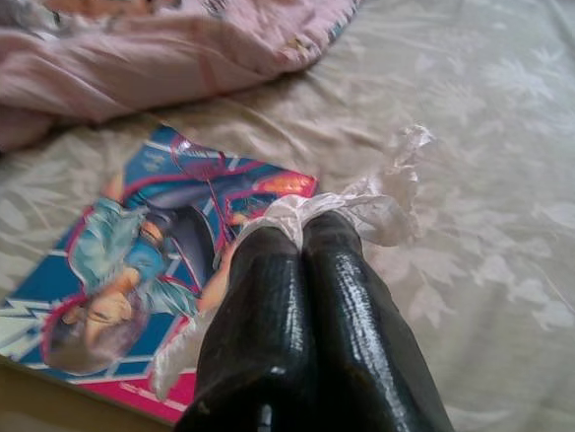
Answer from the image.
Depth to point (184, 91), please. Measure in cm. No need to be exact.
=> About 40 centimeters from the camera.
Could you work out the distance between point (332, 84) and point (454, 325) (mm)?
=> 321 millimeters
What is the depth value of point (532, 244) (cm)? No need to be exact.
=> That's 32 centimeters.
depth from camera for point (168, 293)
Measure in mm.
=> Approximately 258 millimeters.
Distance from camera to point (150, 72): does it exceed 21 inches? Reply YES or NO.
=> NO.
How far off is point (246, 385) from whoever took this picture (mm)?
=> The depth is 65 millimeters.
